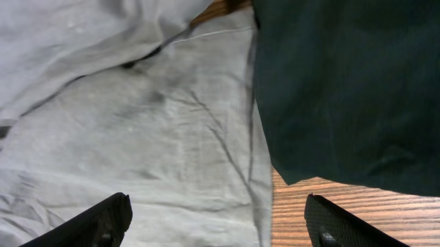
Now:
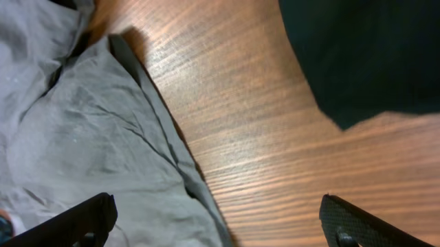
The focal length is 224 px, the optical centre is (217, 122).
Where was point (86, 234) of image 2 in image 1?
on the gripper
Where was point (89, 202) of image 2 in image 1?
on the gripper
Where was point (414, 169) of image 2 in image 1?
hidden
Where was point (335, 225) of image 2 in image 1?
on the gripper
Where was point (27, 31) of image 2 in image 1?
out of view
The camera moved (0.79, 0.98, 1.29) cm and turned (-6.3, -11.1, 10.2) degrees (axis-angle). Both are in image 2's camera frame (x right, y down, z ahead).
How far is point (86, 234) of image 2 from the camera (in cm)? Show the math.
In image 1: it moves with the camera, so can't triangulate
Depth ≈ 7.7 cm
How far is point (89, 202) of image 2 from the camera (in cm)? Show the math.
In image 1: it moves with the camera, so can't triangulate
Depth ≈ 7.9 cm
